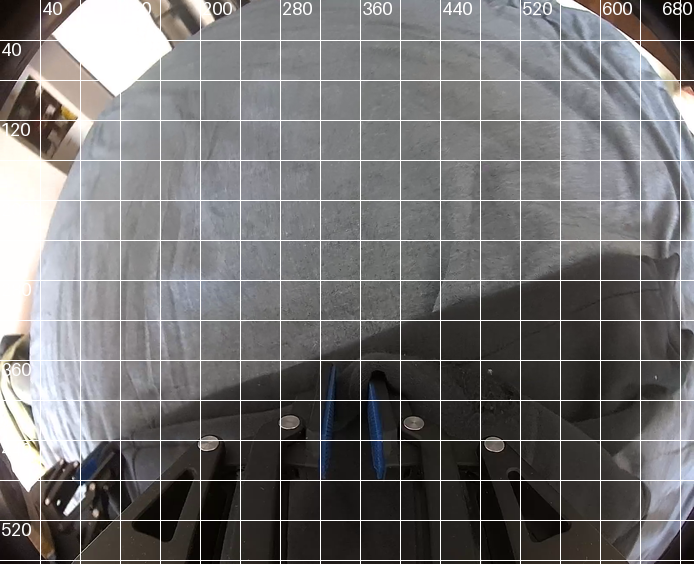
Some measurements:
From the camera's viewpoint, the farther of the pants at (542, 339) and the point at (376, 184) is the point at (376, 184).
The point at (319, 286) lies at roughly 0.144 m from the camera.
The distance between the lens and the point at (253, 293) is 0.151 m.
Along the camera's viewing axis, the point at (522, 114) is 0.143 m out.
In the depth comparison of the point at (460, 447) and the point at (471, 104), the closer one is the point at (460, 447).
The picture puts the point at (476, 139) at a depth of 0.145 m.
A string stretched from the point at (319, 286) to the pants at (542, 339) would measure 0.122 m.
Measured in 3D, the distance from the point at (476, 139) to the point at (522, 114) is 0.065 m.
